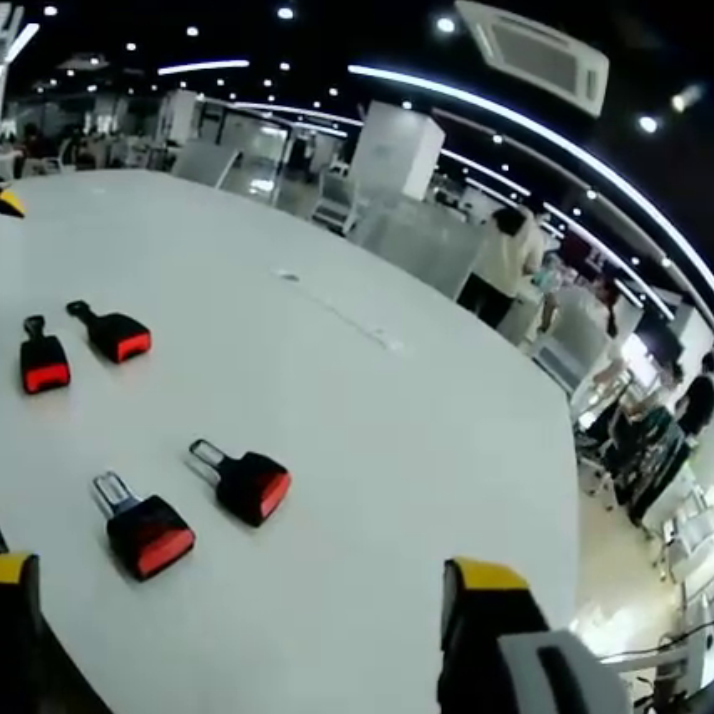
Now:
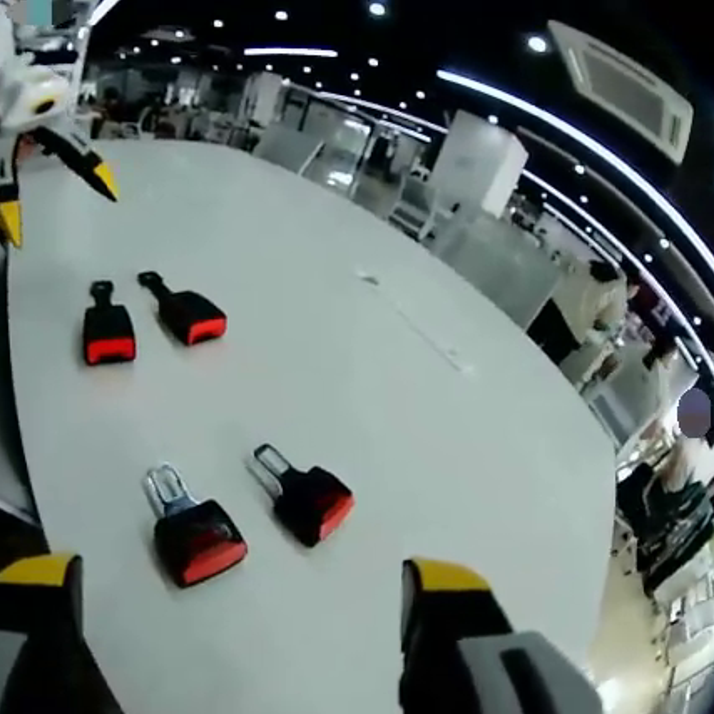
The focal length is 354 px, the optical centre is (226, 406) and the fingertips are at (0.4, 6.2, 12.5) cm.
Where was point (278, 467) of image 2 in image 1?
[214, 458]
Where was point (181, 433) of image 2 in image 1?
[121, 442]
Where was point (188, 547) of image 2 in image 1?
[139, 540]
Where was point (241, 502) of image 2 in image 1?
[184, 495]
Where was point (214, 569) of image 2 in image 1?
[167, 559]
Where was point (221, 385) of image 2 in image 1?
[153, 394]
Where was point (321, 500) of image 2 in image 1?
[258, 481]
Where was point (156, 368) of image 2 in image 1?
[91, 388]
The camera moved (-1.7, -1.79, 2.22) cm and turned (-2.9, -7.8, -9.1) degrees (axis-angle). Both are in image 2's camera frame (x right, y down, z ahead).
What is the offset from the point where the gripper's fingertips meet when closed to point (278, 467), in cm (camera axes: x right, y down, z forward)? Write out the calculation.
Same point in image 1: (214, 458)
Lens distortion: small
With the camera's turn undone = (214, 458) rotated by (2.9, 7.8, 9.1) degrees = (255, 441)
Shift in y = 441 - 467 = -26 px
Pixels from centre = 441 - 406 = 35 px
Depth = (focal length × move down - pixels from centre × move ahead) / shift = (354 × (-1.79) - 35 × 2.22) / (-26) = (-633.66 - 77.7) / (-26) = -711.36 / (-26) = 27.4 cm
Right of the camera = (x - centre x) × depth / focal length = (278 - 226) × 27.4 / 354 = 4.0 cm
Down from the camera = (y - centre y) × depth / focal length = (467 - 406) × 27.4 / 354 = 4.7 cm
From the fingertips = (right, down, depth) - fingertips = (4.0, 4.7, 27.4) - (0.4, 6.2, 12.5) = (3.6, -1.5, 14.9) cm
Between the fingers? no
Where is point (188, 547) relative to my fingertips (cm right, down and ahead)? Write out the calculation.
Same point in image 1: (139, 540)
Lens distortion: small
With the camera's turn undone = (139, 540) rotated by (2.9, 7.8, 9.1) degrees = (172, 506)
Shift in y = 506 - 547 = -41 px
Pixels from centre = 506 - 406 = 100 px
Depth = (focal length × move down - pixels from centre × move ahead) / shift = (354 × (-1.79) - 100 × 2.22) / (-41) = (-633.66 - 222) / (-41) = -855.66 / (-41) = 20.9 cm
Right of the camera ≈ -2.4 cm
Down from the camera ≈ 8.8 cm
From the fingertips = (right, down, depth) - fingertips = (-2.4, 8.8, 20.9) - (0.4, 6.2, 12.5) = (-2.8, 2.6, 8.4) cm
Between the fingers? no
